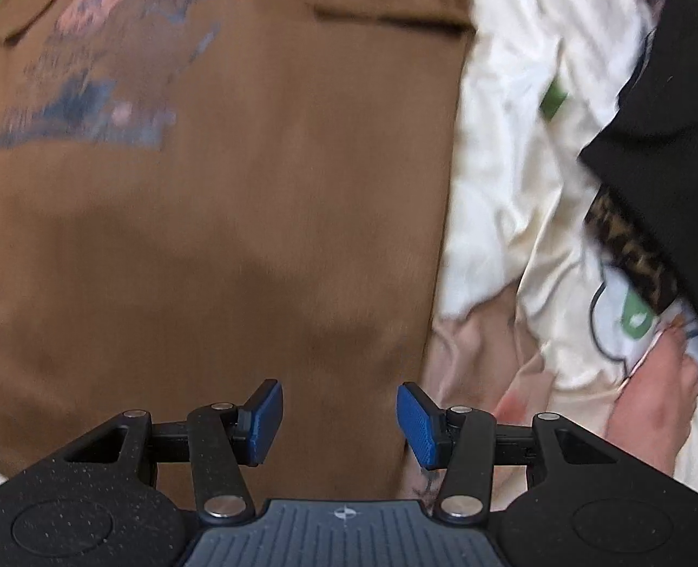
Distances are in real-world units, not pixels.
How far apart, point to point, are the point at (580, 138) and the point at (227, 41)? Reply in plain English. ~25.1cm
What's the depth to the point at (227, 41)? Reply in plain English. I'd estimate 19.2cm.
How far does the point at (96, 560) lie from the point of view of this shot? Reply in plain English. The camera is 3.8cm from the point at (96, 560).
What's the distance to the point at (580, 138) from the camera position? Reply in plain English. 25.1cm.
Depth of the point at (41, 487) from the viewer? Reply in plain English. About 4.9cm.
Estimate how far from the lens the point at (90, 17) is. Reply in plain English. It's 16.4cm away.
